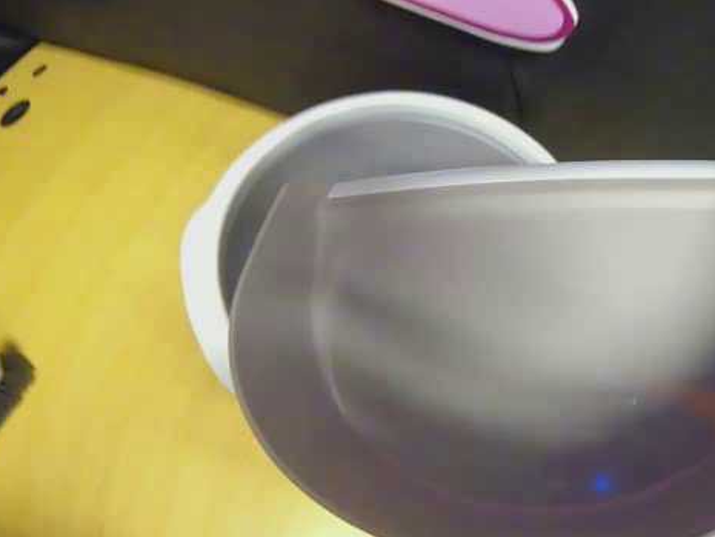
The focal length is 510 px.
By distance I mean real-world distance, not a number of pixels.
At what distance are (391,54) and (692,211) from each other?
9.62 inches

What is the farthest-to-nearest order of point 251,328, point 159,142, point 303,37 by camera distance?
point 159,142, point 303,37, point 251,328

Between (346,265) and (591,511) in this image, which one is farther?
(346,265)

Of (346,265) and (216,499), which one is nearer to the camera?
(346,265)

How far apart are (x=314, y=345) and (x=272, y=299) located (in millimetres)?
25

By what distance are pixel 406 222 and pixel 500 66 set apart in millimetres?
169

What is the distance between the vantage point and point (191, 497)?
0.402 m

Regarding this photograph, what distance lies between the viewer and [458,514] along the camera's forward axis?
0.129 m

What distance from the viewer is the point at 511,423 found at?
0.151 metres

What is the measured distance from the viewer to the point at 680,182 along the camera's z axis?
0.488ft

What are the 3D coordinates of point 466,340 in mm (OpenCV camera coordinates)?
(38, 29, 169)

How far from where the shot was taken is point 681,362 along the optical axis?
0.136 meters

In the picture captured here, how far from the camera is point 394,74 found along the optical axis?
33.6 cm

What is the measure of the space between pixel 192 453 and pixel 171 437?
0.026m

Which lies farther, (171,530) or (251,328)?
(171,530)

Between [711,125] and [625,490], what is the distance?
0.828 feet

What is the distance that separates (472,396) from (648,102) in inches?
9.08

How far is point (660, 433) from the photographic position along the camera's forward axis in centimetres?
12.8

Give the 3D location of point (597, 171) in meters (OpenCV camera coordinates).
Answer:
(0.085, -0.043, 0.162)

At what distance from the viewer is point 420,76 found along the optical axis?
0.326 m

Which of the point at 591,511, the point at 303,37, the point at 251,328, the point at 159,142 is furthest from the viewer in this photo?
the point at 159,142

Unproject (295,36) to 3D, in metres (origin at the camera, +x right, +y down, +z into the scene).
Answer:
(-0.064, -0.195, 0.337)

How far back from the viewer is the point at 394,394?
0.169m
